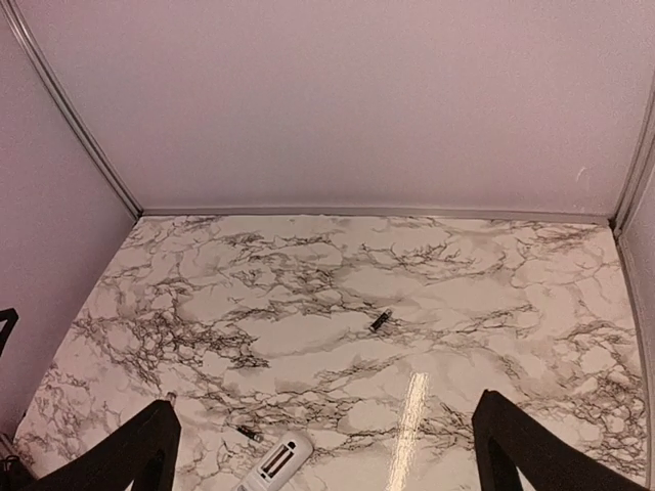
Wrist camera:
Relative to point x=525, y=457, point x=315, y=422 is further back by 0.37 meters.
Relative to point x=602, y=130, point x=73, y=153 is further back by 0.33 meters.
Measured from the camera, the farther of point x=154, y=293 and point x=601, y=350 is point x=154, y=293.
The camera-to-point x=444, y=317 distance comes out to 0.49 meters.
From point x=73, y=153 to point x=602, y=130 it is 1.14 meters.
